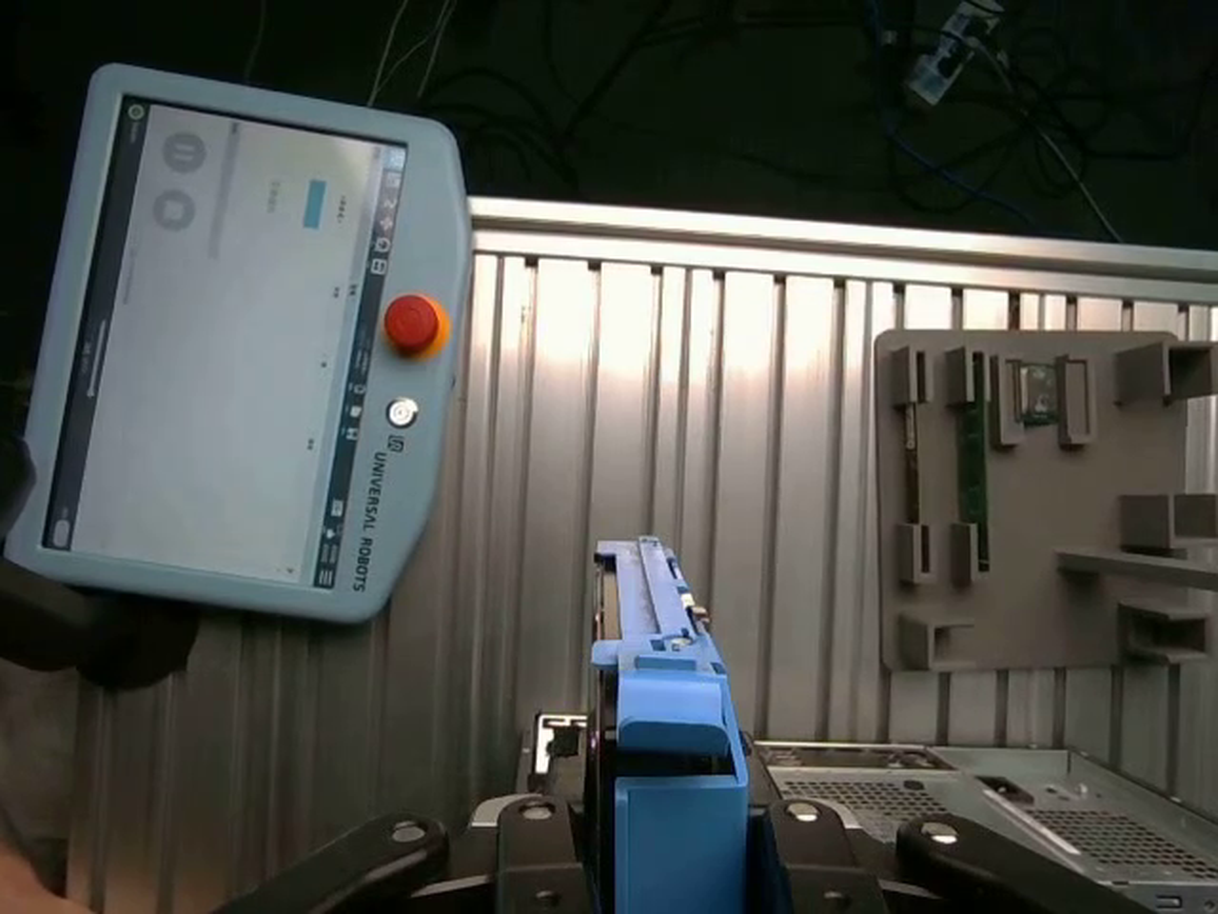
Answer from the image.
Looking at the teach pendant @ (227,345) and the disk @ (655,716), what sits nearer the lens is the disk.
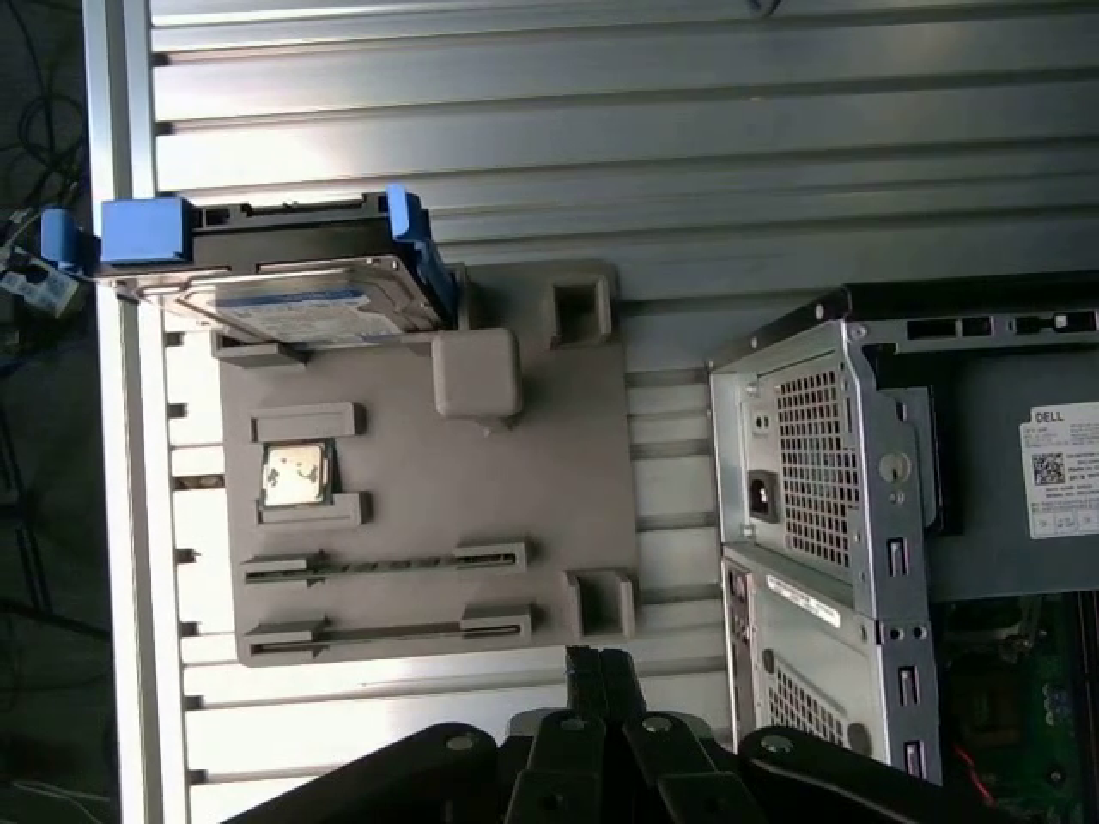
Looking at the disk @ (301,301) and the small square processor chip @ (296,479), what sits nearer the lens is the disk.
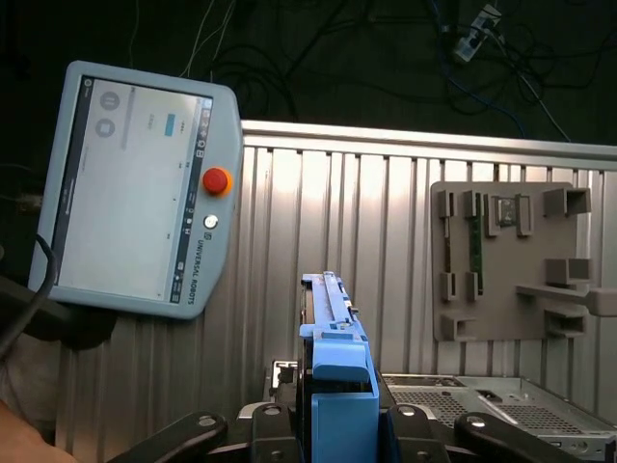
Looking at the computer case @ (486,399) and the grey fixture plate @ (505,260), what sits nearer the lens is the computer case.
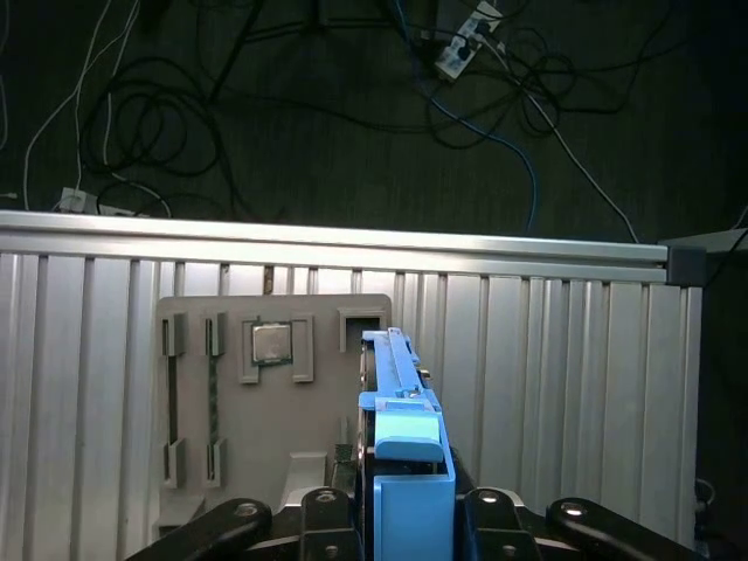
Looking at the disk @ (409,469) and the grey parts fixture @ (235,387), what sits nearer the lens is the disk.
